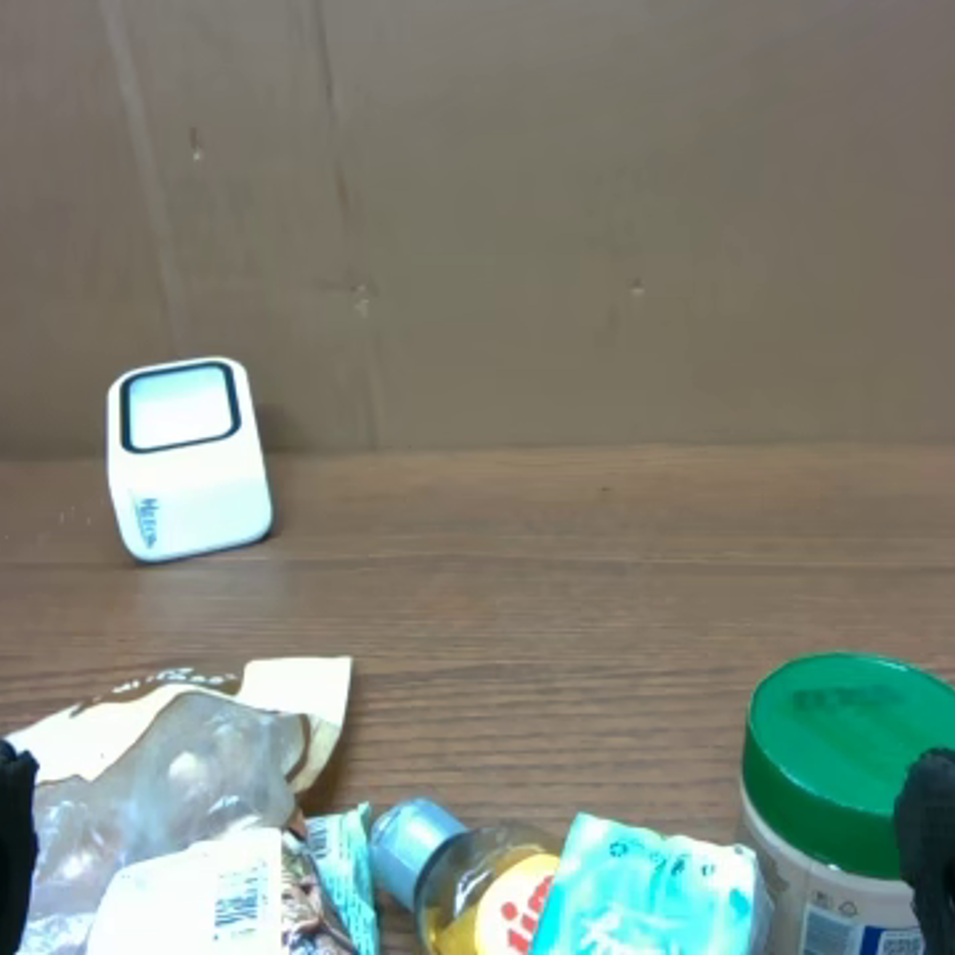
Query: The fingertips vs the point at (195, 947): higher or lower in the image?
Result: higher
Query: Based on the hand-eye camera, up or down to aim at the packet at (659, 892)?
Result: down
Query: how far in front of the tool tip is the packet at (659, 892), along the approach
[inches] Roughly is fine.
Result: about 3 inches
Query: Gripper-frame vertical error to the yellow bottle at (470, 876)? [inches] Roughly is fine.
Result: 6 inches down
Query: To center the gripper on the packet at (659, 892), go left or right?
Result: right
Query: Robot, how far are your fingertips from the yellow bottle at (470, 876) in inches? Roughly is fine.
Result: about 7 inches
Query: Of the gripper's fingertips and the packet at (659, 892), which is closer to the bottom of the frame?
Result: the packet at (659, 892)
